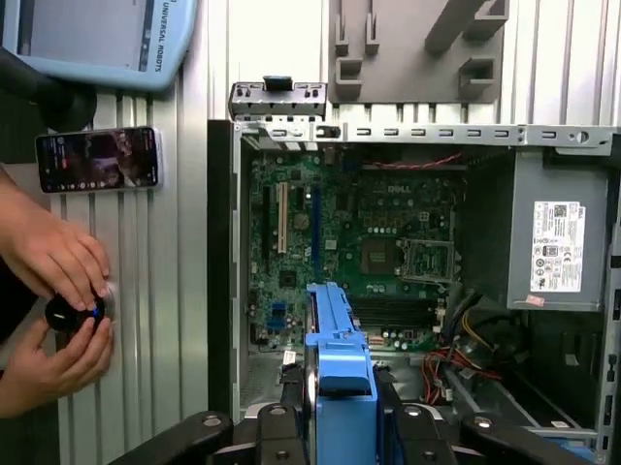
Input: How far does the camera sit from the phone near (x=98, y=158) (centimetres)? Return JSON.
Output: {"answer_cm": 48.7}
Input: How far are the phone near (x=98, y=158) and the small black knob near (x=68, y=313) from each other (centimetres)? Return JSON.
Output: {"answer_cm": 19.7}
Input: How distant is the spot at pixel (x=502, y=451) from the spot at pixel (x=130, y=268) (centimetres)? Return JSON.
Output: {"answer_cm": 50.3}
